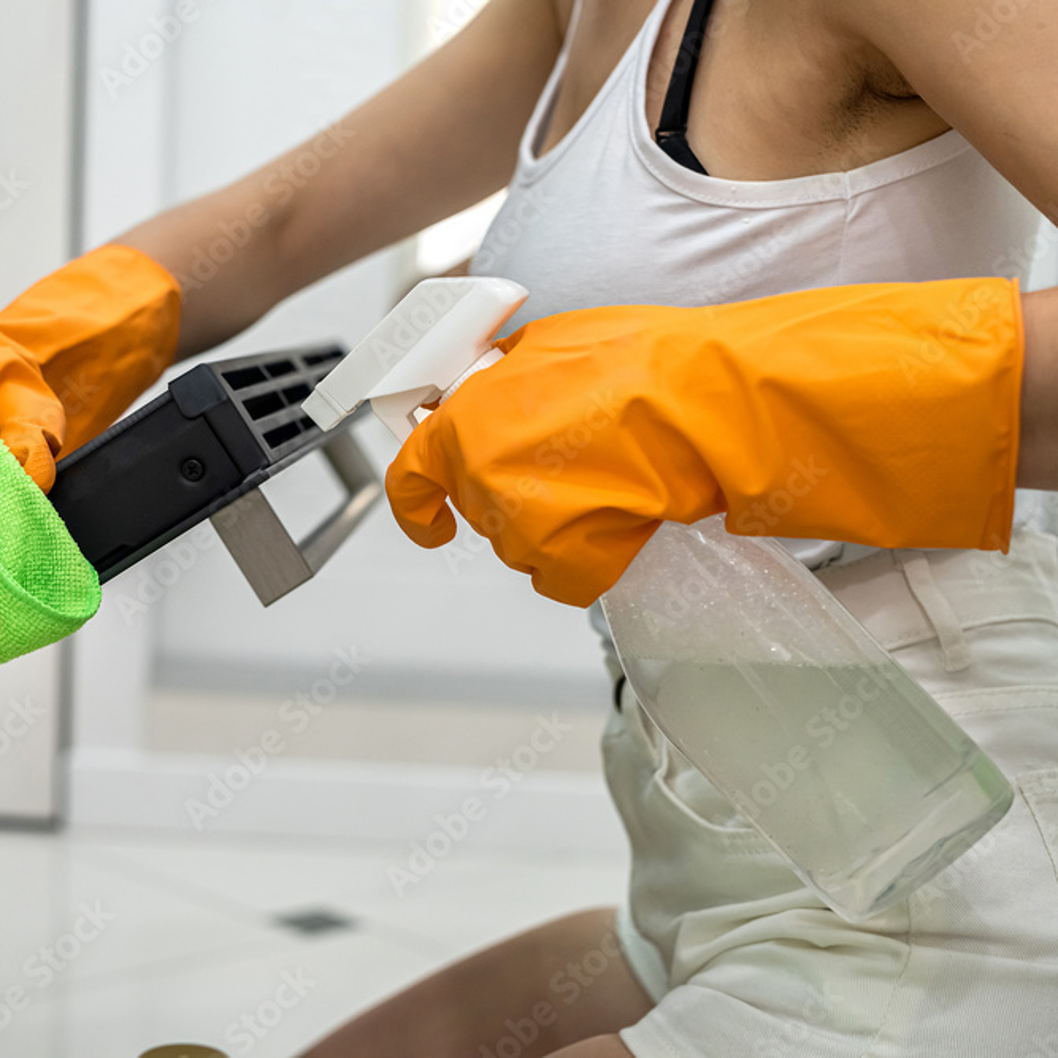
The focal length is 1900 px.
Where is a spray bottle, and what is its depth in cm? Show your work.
Pixel: (733, 654)
Endpoints: (386, 321), (952, 858)
Apparent span = √((952 - 386)² + (858 - 321)²) = 780 px
True span ≈ 28.0 cm
Distance from the camera = focal length × true span / apparent span = 1900 × 28.0 / 780 = 68.2 cm
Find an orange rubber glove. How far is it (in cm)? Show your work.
Pixel: (730, 427)
Endpoints: (387, 475), (1015, 389)
Apparent span = √((1015 - 387)² + (475 - 389)²) = 634 px
True span ≈ 20.7 cm
Distance from the camera = focal length × true span / apparent span = 1900 × 20.7 / 634 = 62.0 cm
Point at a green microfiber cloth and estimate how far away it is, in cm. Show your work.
Pixel: (11, 570)
Endpoints: (2, 662), (5, 446)
Apparent span = √((5 - 2)² + (662 - 446)²) = 216 px
True span ≈ 7.0 cm
Distance from the camera = focal length × true span / apparent span = 1900 × 7.0 / 216 = 61.6 cm
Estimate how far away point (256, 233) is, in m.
0.920
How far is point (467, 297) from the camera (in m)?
0.629
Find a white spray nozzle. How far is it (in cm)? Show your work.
Pixel: (419, 351)
Endpoints: (316, 424), (516, 283)
Apparent span = √((516 - 316)² + (424 - 283)²) = 245 px
True span ≈ 8.2 cm
Distance from the camera = focal length × true span / apparent span = 1900 × 8.2 / 245 = 63.6 cm
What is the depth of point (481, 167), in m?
0.966
